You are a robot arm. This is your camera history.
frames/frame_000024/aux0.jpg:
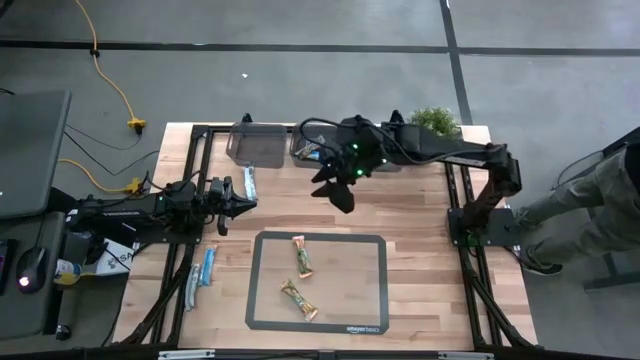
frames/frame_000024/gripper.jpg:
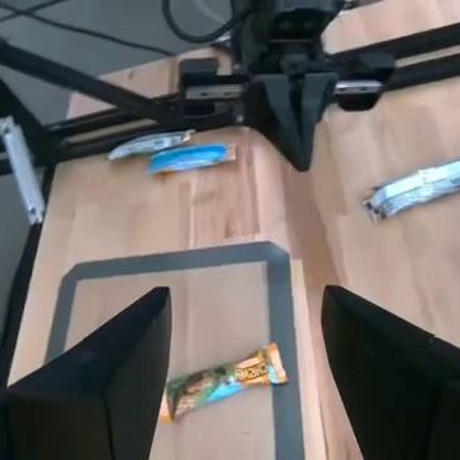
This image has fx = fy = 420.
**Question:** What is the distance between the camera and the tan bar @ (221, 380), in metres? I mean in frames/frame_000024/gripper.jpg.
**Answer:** 0.412 metres from the camera.

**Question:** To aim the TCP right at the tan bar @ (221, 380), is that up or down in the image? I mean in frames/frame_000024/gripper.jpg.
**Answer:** Down, in its own frame.

